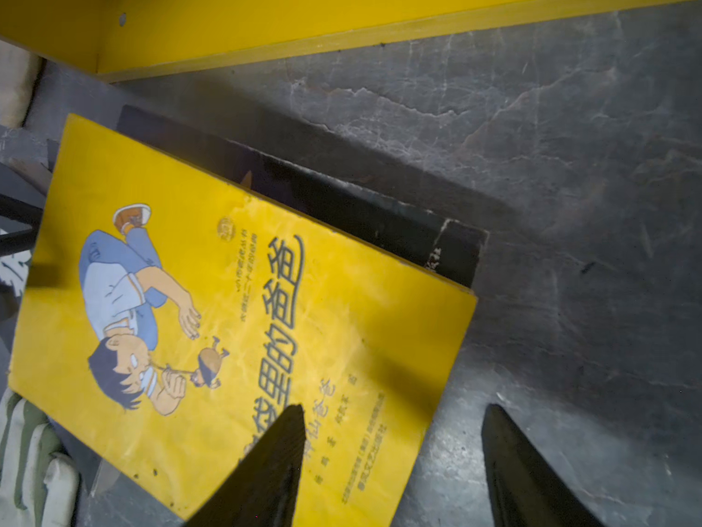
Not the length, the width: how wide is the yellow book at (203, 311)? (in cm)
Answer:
Approx. 14.4 centimeters
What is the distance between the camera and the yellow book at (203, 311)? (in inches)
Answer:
Approx. 5.4 inches
